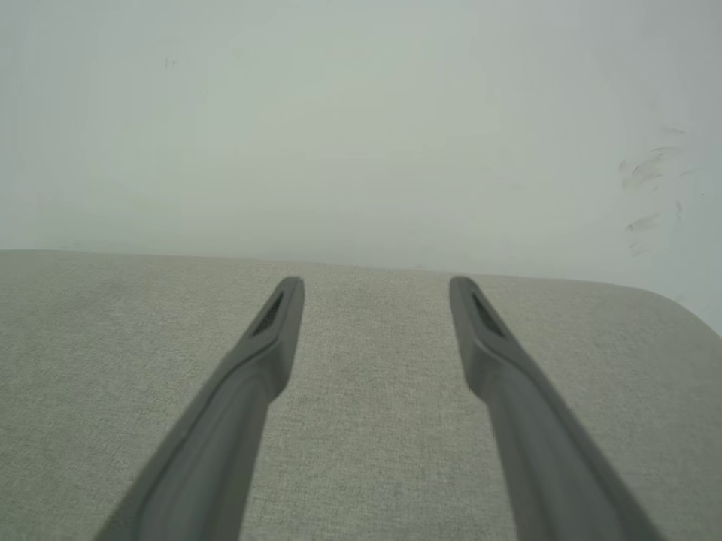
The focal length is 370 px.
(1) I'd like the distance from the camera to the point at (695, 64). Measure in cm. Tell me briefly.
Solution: The point at (695, 64) sits about 46.6 centimetres away.
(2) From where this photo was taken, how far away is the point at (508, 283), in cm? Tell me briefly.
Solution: Estimated at 45.6 centimetres.
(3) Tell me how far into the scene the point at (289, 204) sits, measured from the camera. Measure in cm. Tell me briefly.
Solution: About 64.8 centimetres from the camera.
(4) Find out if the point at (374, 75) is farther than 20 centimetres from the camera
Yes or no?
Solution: yes
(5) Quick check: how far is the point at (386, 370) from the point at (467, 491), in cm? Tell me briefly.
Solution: approx 11.1 centimetres
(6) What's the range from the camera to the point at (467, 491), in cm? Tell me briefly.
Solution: About 22.6 centimetres.
